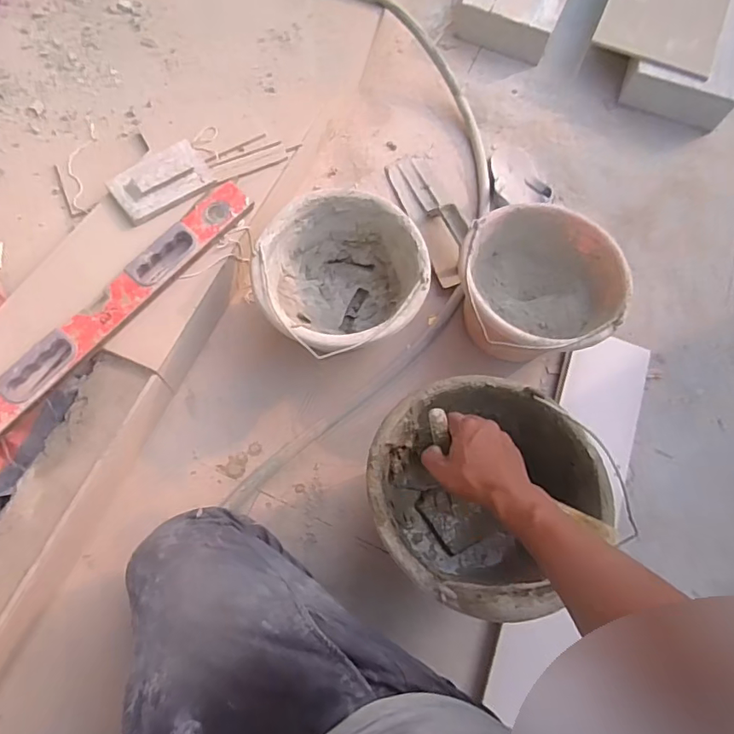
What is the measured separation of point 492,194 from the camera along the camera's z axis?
3.089ft

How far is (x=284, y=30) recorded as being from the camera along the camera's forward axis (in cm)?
95.5

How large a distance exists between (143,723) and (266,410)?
43.4 centimetres

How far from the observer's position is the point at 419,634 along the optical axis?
2.306 feet

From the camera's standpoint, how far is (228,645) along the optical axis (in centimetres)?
48.1

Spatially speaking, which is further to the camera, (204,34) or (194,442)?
(204,34)

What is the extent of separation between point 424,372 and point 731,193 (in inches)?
26.39

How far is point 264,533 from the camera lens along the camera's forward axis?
0.608 m

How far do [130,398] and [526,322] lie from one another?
61.3 cm

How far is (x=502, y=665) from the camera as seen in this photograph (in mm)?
672

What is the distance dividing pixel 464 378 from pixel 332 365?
0.805 ft

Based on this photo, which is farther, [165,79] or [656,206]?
[656,206]

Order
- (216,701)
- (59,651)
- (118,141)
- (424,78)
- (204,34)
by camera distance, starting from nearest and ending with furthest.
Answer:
(216,701) < (59,651) < (118,141) < (204,34) < (424,78)

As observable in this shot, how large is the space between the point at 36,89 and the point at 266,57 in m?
0.416

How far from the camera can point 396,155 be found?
0.988 m

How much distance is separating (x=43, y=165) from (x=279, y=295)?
46.4cm

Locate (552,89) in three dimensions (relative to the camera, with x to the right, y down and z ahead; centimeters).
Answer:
(37.6, -56.8, 108.0)

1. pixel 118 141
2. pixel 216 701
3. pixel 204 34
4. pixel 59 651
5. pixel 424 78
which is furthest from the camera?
pixel 424 78

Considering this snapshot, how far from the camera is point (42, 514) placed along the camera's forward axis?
2.192 ft

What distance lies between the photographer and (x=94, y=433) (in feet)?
2.322

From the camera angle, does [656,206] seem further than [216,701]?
Yes

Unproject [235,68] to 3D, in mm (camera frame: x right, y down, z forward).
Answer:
(-242, -545, 919)

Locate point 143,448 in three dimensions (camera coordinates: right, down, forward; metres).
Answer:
(-0.344, 0.125, 0.759)
